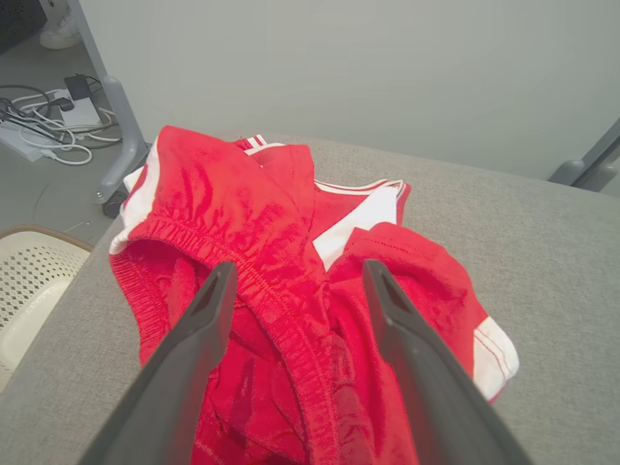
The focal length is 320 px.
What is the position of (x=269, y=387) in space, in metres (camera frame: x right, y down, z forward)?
(-0.022, 0.087, 0.172)

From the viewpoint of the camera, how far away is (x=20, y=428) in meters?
0.184

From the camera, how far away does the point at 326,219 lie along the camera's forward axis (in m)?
0.221

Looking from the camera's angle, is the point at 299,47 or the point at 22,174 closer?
the point at 299,47

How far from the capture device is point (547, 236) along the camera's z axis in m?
0.291

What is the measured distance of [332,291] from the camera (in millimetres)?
176

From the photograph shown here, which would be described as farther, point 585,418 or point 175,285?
point 585,418

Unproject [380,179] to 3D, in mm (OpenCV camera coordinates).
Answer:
(72, -54, 327)

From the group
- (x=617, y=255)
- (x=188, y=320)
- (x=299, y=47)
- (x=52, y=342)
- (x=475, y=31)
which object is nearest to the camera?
(x=188, y=320)

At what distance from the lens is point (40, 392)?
197 mm

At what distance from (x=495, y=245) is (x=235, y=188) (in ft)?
0.747

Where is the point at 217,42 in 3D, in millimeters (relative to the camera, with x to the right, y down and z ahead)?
(-158, -325, 548)

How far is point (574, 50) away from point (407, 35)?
24.4 cm

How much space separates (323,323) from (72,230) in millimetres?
786

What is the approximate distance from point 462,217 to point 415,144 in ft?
1.207

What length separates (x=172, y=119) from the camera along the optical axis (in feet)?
2.249

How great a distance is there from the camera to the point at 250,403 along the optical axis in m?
0.172

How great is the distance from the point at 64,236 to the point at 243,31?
0.450m

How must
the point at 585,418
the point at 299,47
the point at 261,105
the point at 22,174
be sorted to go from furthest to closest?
the point at 22,174 → the point at 261,105 → the point at 299,47 → the point at 585,418

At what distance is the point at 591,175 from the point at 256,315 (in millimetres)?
744

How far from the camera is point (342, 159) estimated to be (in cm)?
34.5

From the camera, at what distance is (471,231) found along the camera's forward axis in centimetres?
28.5

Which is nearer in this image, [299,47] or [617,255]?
[617,255]
